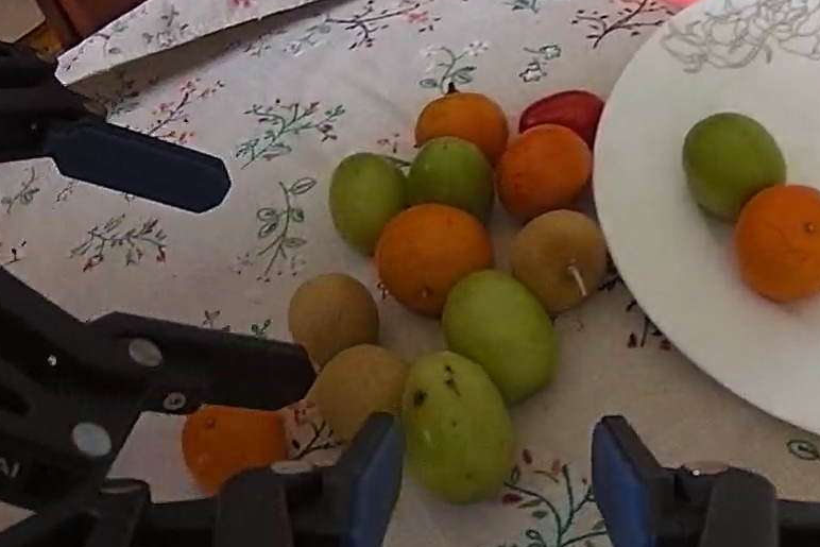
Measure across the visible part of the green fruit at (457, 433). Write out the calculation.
Real size ≈ 3.6 cm
Edges: (451, 353), (463, 502)
Size in pixels = sqrt((463 - 451)^2 + (502 - 353)^2) = 149 px
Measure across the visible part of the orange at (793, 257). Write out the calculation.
Real size ≈ 3.0 cm
Edges: (779, 185), (801, 298)
Size in pixels = sqrt((801 - 779)^2 + (298 - 185)^2) = 115 px
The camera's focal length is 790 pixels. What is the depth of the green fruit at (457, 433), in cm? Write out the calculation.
Depth = focal length * real size / size in pixels = 790 * 3.6 / 149 = 19.1 cm
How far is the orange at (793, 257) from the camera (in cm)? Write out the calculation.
Depth = focal length * real size / size in pixels = 790 * 3.0 / 115 = 20.6 cm
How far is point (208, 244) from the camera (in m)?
0.28
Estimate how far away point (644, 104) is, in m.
0.26
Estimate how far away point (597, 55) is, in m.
0.31
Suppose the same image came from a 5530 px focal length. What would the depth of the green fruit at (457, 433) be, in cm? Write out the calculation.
Depth = focal length * real size / size in pixels = 5530 * 3.6 / 149 = 133.6 cm
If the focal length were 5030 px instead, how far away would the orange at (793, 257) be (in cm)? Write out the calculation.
Depth = focal length * real size / size in pixels = 5030 * 3.0 / 115 = 131.2 cm
